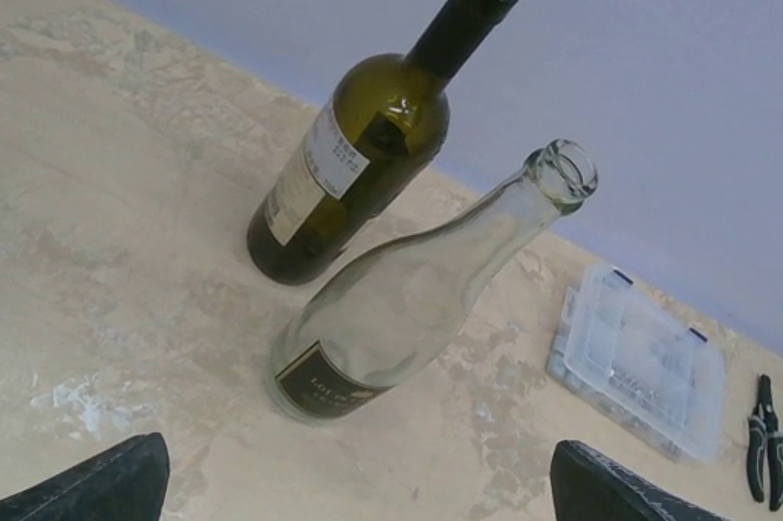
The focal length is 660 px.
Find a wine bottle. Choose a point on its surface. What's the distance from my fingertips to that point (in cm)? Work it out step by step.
Where the fingertips would meet: at (358, 450), depth ≈ 14.8 cm
Wine bottle: at (375, 138), depth ≈ 39.1 cm
Ahead = object depth − fingertip depth = 39.1 − 14.8 = 24.3 cm
Right of the fingertips ≈ -0.2 cm
Down from the fingertips ≈ -14.5 cm
Distance = √(ahead² + right² + down²) = √(24.3² + (-0.2)² + (-14.5)²) = 28.3 cm
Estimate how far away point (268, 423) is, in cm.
49.6
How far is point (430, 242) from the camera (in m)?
0.350
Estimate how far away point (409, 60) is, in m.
0.373
